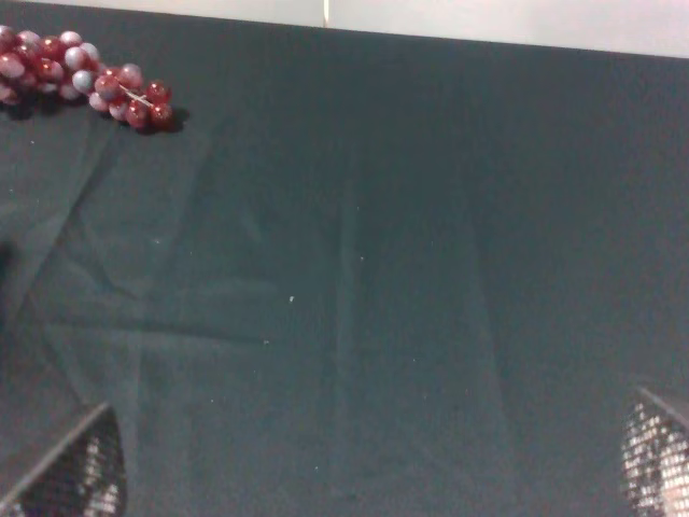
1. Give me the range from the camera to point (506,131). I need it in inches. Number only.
20.9
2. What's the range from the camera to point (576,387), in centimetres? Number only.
38.3
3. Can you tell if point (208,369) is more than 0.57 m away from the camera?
no
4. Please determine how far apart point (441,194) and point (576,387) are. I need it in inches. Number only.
6.7
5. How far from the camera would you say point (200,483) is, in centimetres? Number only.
34.3
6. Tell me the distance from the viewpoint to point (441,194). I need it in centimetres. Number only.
48.4
